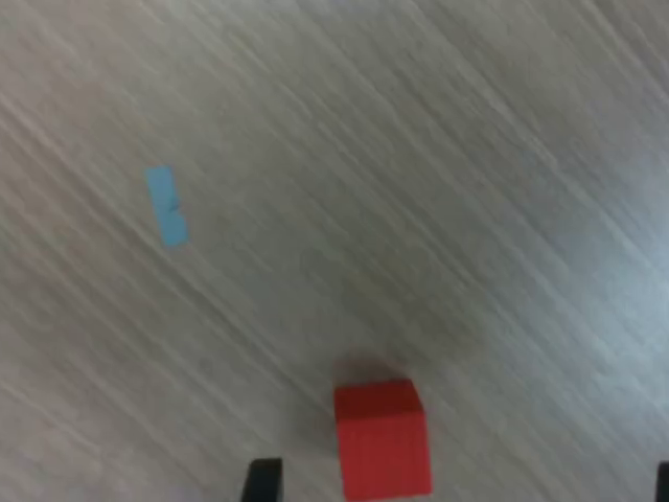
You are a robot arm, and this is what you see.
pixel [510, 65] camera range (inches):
7.4
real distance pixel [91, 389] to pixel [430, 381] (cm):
10.7
